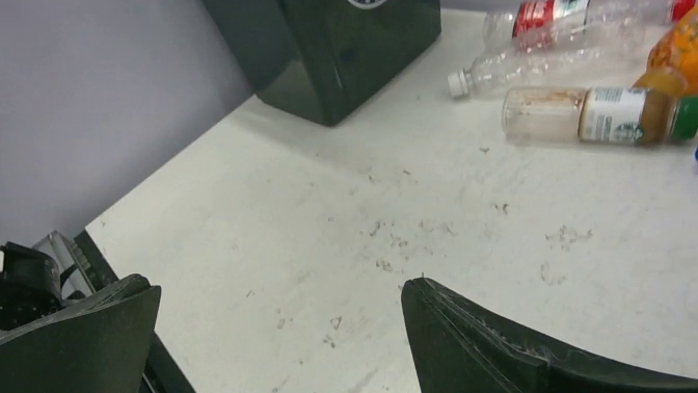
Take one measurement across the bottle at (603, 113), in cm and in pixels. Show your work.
Physical size ≈ 5.3 cm
Edge pixels: (602, 142), (604, 88)
Size in the image = √((604 - 602)² + (142 - 88)²) = 54 px
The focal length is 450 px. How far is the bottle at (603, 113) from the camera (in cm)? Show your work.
Distance from the camera = focal length · physical size / size in the image = 450 · 5.3 / 54 = 44.2 cm
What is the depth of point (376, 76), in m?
0.66
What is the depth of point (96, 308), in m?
0.11
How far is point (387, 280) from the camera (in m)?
0.46
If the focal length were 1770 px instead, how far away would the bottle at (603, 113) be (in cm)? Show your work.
Distance from the camera = focal length · physical size / size in the image = 1770 · 5.3 / 54 = 173.7 cm
